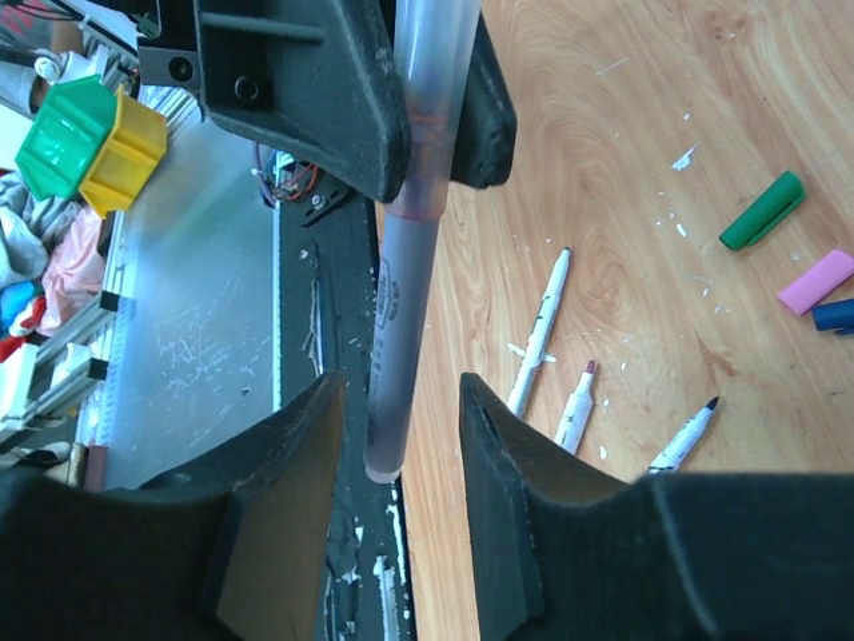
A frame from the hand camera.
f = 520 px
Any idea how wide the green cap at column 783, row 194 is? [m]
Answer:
0.015 m
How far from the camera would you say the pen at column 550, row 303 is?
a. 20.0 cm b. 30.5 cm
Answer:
b
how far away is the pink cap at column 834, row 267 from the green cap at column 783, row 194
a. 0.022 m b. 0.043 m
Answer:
b
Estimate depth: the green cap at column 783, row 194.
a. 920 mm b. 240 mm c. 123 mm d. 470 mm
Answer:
b
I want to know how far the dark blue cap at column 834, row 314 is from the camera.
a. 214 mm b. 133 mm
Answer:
a
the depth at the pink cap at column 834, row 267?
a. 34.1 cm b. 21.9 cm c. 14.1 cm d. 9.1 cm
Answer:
b
